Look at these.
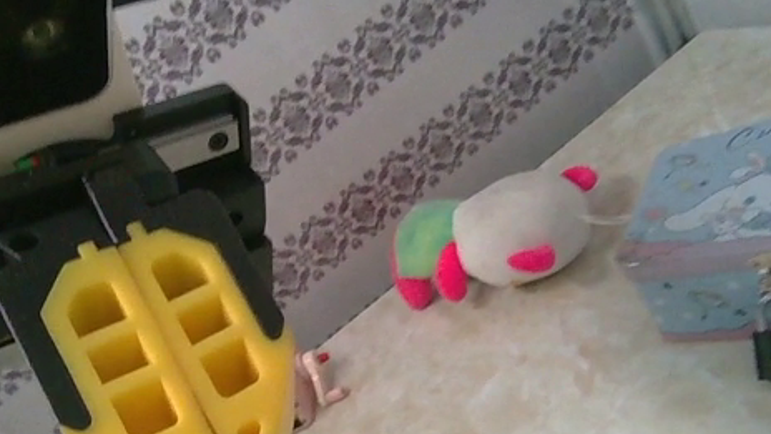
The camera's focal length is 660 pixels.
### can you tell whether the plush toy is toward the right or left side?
right

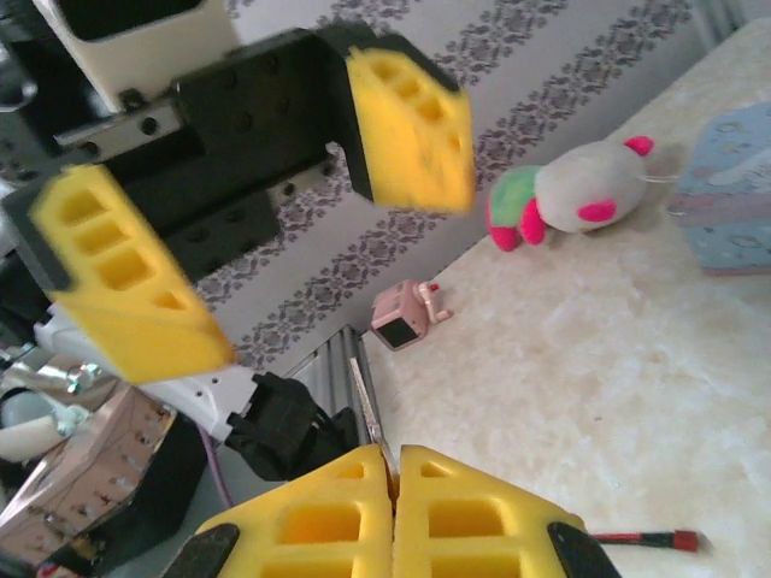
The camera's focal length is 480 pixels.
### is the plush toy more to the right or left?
right

